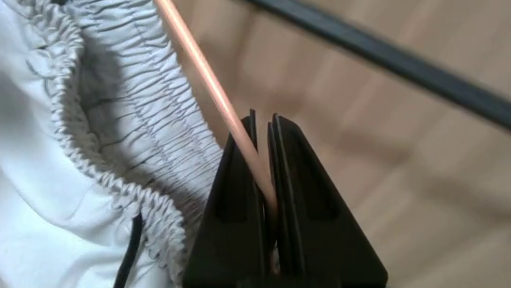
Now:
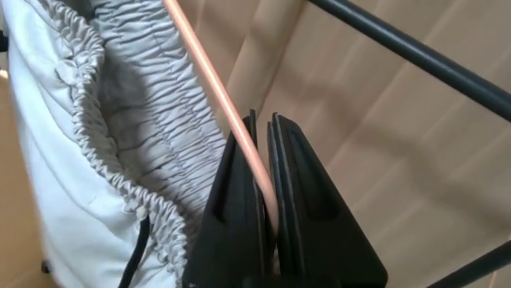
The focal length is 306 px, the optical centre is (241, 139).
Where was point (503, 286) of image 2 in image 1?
[495, 267]
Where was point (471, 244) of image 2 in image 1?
[466, 238]
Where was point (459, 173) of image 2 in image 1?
[456, 178]
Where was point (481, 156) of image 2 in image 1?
[479, 160]
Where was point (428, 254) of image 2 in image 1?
[424, 252]
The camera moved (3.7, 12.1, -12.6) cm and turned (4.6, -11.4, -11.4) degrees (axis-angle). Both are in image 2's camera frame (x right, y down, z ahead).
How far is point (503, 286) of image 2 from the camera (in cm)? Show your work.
In image 1: (495, 267)
Lens distortion: small
Without the rotation = (495, 267) rotated by (-4.6, 11.4, 11.4) degrees = (593, 398)
Disparity in y = 398 − 286 = 112 px
Pixels from centre = 398 − 139 = 259 px
Depth = (focal length × move down − pixels from centre × move ahead) / disparity = (306 × 12.1 − 259 × (-12.6)) / 112 = (3702.6 − (-3263.4)) / 112 = 6966 / 112 = 62.2 cm
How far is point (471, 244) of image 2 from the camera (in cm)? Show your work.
In image 1: (466, 238)
Lens distortion: small
Without the rotation = (466, 238) rotated by (-4.6, 11.4, 11.4) degrees = (555, 349)
Disparity in y = 349 − 244 = 105 px
Pixels from centre = 349 − 139 = 210 px
Depth = (focal length × move down − pixels from centre × move ahead) / disparity = (306 × 12.1 − 210 × (-12.6)) / 105 = (3702.6 − (-2646)) / 105 = 6348.6 / 105 = 60.5 cm
